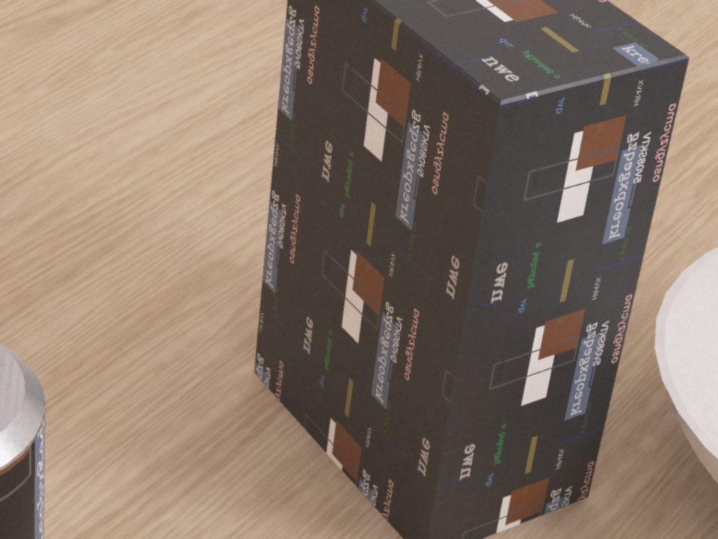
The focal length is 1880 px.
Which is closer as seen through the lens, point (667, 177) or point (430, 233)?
point (430, 233)

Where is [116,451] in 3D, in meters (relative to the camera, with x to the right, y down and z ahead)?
(-0.074, 0.056, 0.575)

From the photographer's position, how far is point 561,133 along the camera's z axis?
47.9cm

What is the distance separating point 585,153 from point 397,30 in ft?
0.192

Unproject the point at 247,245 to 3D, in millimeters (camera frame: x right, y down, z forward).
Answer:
(-40, -9, 673)

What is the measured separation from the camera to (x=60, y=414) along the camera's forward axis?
58.6 centimetres

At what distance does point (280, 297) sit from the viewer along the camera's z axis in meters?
0.583

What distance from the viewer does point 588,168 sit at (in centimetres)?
49.3

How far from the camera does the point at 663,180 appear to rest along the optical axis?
0.739 metres

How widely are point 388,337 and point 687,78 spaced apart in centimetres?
32.2

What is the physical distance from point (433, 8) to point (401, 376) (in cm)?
10.6

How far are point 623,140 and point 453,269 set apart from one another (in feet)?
0.183

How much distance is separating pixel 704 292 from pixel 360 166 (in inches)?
5.66

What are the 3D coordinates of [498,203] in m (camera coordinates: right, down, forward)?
(0.036, -0.017, 0.480)

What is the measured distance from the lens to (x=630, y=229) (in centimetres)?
51.7

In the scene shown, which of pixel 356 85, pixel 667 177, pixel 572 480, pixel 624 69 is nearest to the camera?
pixel 624 69

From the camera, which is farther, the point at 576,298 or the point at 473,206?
the point at 576,298

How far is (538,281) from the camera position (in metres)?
0.506

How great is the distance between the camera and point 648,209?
51.7cm

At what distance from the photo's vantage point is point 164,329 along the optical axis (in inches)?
24.69

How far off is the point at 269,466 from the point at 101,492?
0.052m

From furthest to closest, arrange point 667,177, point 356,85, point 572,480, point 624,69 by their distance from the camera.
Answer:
point 667,177
point 572,480
point 356,85
point 624,69

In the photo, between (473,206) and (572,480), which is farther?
(572,480)
